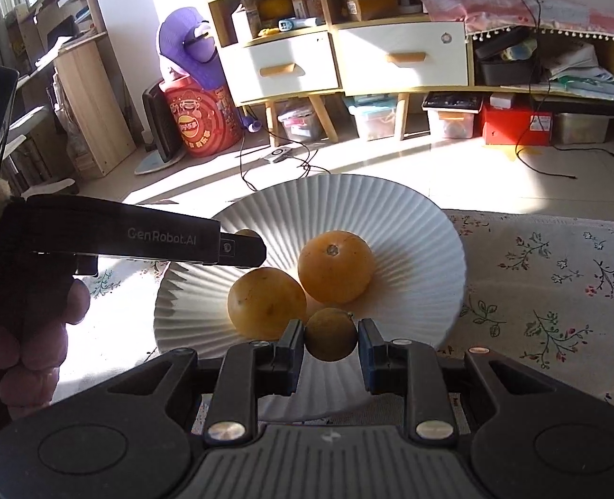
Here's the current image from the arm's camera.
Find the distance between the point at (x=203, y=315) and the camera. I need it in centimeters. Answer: I'd say 23.3 cm.
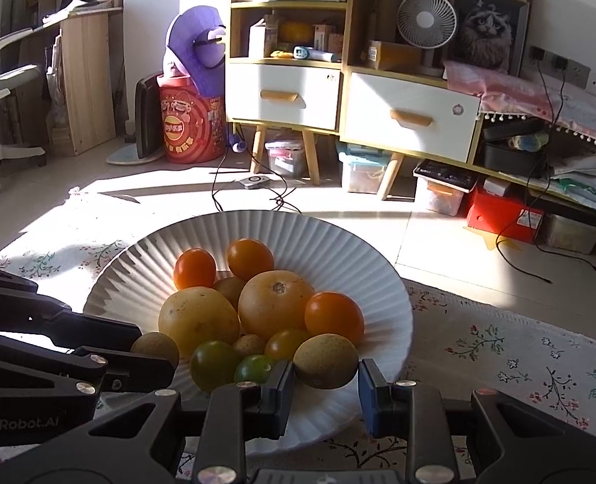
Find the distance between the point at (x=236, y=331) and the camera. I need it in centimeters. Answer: I'd say 21.1 cm.
